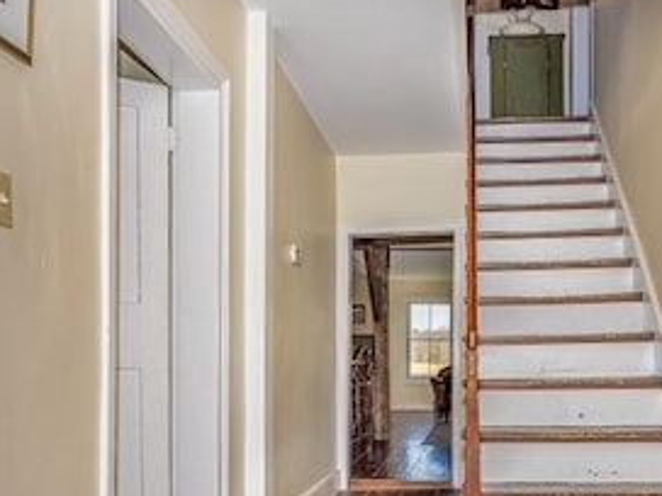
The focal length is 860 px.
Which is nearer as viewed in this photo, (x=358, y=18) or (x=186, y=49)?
(x=186, y=49)

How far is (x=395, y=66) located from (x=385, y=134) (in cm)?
123

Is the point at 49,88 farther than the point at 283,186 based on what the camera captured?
No

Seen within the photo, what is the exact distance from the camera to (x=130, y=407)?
10.3ft

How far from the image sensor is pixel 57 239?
1.96 metres

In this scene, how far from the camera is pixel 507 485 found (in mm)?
3038

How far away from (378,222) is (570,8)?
2210mm

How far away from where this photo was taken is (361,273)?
1011 cm

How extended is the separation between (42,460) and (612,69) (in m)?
3.98

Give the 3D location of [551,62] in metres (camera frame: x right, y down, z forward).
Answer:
(1.75, -1.47, 6.73)

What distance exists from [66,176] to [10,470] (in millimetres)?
649

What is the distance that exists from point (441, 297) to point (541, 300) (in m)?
9.78

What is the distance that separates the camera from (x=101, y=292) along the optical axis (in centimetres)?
216

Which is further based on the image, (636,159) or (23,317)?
(636,159)

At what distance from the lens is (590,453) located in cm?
306

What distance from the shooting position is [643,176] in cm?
389

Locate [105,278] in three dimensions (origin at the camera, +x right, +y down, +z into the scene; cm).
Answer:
(-53, 8, 218)

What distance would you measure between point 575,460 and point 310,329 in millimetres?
2146

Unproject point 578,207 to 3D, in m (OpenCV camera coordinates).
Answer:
(1.36, -0.22, 4.62)

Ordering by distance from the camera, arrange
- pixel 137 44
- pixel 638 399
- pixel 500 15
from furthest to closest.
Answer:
pixel 500 15
pixel 638 399
pixel 137 44

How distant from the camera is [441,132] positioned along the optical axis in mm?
5317

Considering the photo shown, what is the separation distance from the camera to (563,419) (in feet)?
10.8

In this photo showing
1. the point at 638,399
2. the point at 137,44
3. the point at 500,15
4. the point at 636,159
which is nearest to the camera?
the point at 137,44
